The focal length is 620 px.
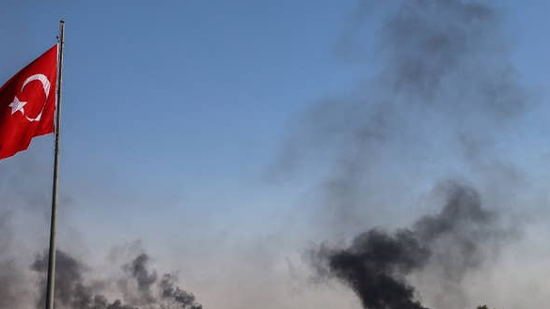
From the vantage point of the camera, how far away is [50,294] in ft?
60.9

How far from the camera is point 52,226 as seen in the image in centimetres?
1884

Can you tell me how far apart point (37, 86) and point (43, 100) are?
0.47m

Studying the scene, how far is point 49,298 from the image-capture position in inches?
727

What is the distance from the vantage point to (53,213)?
19.0 metres

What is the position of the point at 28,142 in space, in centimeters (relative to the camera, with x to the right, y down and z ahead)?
(-794, -39, 1980)

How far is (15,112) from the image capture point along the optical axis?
19.7 meters

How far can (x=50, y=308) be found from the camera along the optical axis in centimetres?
1849

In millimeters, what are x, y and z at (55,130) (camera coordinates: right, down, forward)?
(-7126, -795, 19982)

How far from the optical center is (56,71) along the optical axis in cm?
2050

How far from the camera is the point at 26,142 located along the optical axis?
1976 cm

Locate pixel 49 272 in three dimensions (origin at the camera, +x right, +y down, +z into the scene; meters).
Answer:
(-6.86, 3.60, 18.62)

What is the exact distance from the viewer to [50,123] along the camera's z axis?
20216 mm
